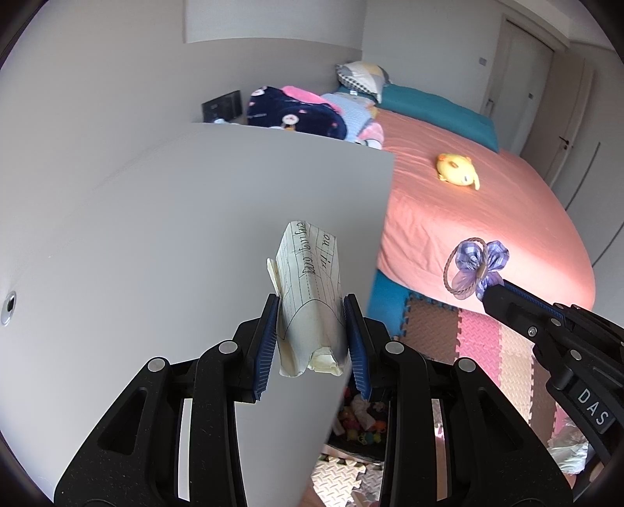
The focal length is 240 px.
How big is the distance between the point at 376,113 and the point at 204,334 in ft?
5.519

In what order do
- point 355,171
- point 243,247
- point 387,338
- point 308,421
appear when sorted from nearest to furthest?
point 387,338 < point 308,421 < point 243,247 < point 355,171

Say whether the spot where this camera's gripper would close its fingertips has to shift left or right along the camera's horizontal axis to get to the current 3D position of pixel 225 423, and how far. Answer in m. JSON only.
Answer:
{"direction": "left", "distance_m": 0.022}

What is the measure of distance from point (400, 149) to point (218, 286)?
3.786 feet

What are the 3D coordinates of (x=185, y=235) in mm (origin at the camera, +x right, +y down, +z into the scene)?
(-144, -15, 243)

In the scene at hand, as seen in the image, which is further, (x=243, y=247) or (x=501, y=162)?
(x=501, y=162)

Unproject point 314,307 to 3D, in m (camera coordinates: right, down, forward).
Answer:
(0.000, 0.023, 0.092)

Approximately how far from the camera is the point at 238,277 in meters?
0.213

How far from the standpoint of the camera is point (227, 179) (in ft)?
1.045

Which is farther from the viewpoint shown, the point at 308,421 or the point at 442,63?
the point at 442,63

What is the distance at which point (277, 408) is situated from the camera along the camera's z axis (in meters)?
0.142

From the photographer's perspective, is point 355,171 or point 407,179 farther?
point 407,179

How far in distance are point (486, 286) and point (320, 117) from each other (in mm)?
619

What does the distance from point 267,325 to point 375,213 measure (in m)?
0.232

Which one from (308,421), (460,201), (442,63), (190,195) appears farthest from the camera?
(442,63)

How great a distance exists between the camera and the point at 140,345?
15.6 centimetres

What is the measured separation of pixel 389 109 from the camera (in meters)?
1.581

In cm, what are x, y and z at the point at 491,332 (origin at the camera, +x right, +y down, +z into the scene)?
(91.7, 42.9, 93.3)

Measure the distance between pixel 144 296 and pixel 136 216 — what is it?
0.137 meters

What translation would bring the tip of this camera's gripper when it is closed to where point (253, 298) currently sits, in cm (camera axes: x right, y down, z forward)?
(-5.1, 0.8, 7.0)

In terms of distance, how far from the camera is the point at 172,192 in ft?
0.972

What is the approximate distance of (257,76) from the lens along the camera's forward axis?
66.6 cm

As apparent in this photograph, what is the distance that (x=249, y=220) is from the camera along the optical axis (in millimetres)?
265

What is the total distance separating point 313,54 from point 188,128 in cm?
97.6

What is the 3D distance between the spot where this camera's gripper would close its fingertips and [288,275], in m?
0.032

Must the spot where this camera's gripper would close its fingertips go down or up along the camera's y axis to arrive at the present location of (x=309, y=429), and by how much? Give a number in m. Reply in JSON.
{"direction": "down", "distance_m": 0.091}

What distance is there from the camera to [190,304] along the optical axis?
0.190m
